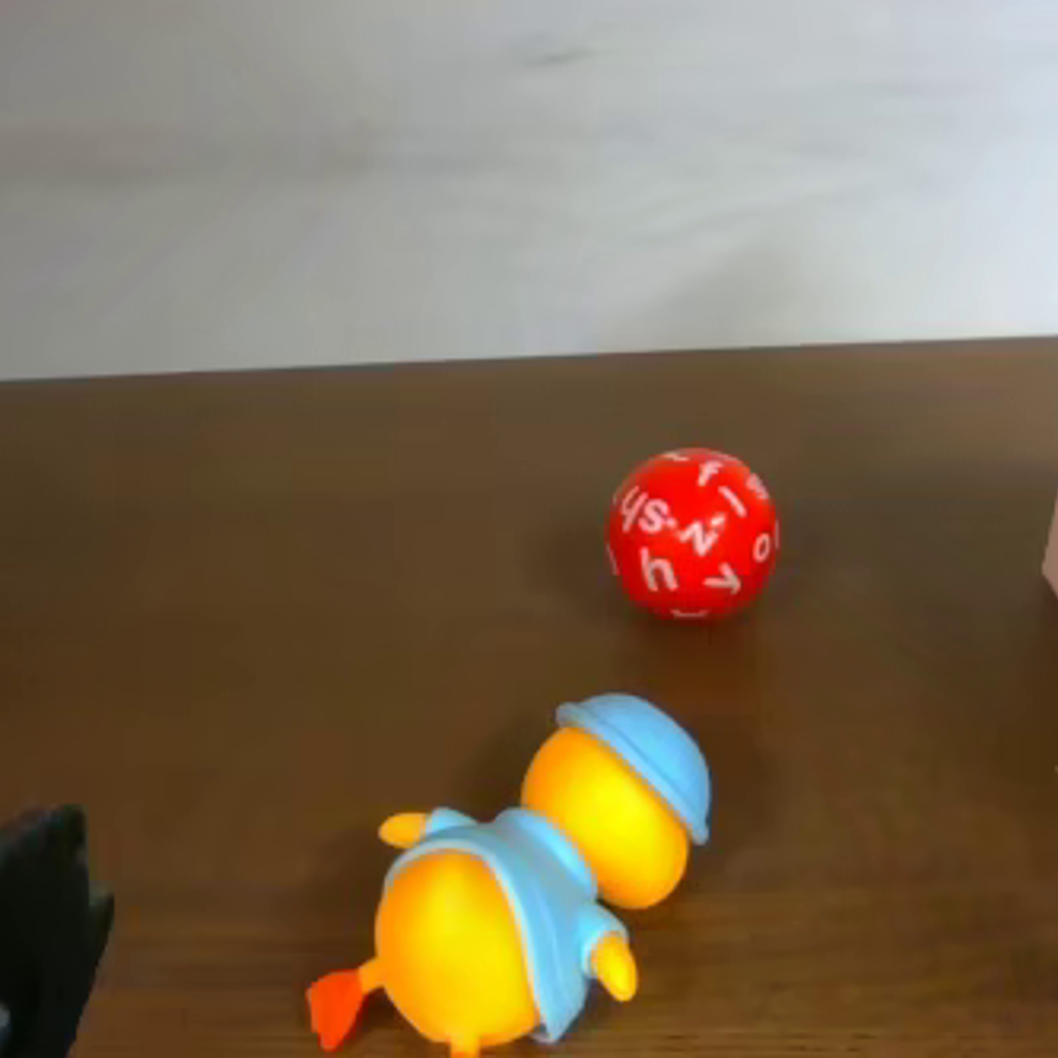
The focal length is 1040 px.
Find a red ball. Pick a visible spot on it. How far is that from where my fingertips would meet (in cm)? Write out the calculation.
Where the fingertips would meet: pixel (590, 854), depth ≈ 9.5 cm
Red ball: pixel (694, 532), depth ≈ 37.1 cm
Ahead = object depth - fingertip depth = 37.1 - 9.5 = 27.6 cm
Right of the fingertips ≈ 3.5 cm
Down from the fingertips ≈ -1.8 cm
Straight-line distance = √(ahead² + right² + down²) = √(27.6² + 3.5² + (-1.8)²) = 27.9 cm
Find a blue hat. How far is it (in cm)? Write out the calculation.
Position in the image: (630, 725)
Opposite edges: (590, 699), (710, 803)
Size in pixels = √((710 - 590)² + (803 - 699)²) = 159 px
Actual size ≈ 4.4 cm
Distance from the camera = focal length · actual size / size in pixels = 1040 · 4.4 / 159 = 28.8 cm
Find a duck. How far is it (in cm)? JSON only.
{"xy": [503, 935], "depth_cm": 23.9}
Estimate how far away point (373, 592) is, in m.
0.434
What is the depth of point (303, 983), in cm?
27.6
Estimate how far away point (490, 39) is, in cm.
55.6
